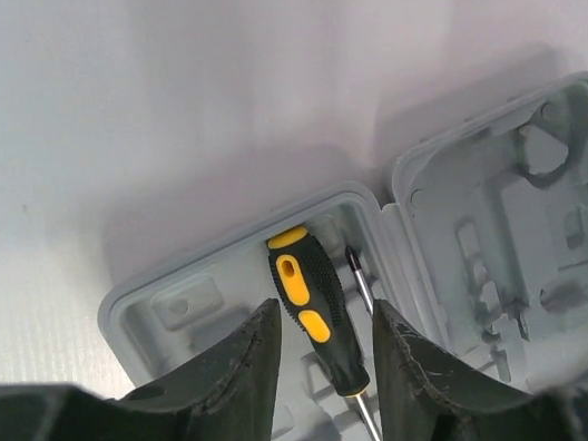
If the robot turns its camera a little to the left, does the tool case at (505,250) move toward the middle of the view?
no

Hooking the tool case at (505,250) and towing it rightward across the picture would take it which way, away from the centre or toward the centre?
away from the centre

